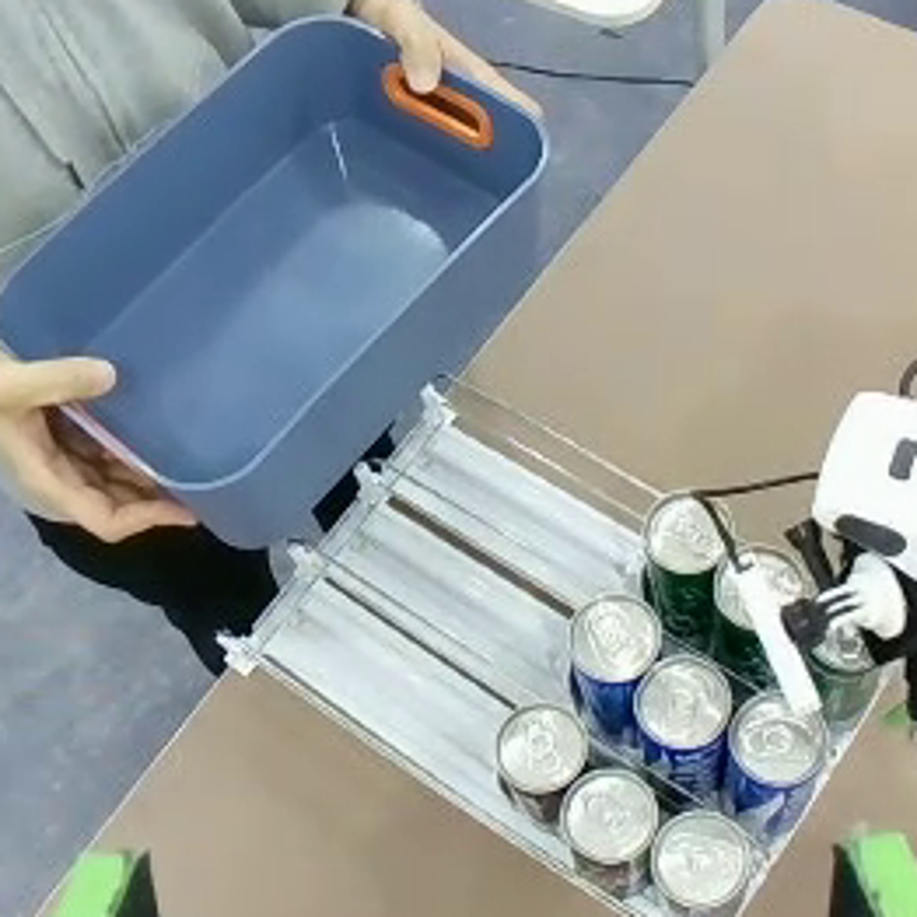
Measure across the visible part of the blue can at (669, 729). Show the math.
Physical size ≈ 4.6 cm
Edges: (638, 729), (726, 729)
Apparent size = 726 − 638 = 88 px
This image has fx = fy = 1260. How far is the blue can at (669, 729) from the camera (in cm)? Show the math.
Distance = focal length × physical size ÷ apparent size = 1260 × 4.6 ÷ 88 = 65.9 cm
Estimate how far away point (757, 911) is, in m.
0.729
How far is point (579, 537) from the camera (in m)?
0.857
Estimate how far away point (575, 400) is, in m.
0.911
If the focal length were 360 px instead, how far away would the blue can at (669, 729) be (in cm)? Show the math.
Distance = focal length × physical size ÷ apparent size = 360 × 4.6 ÷ 88 = 18.8 cm
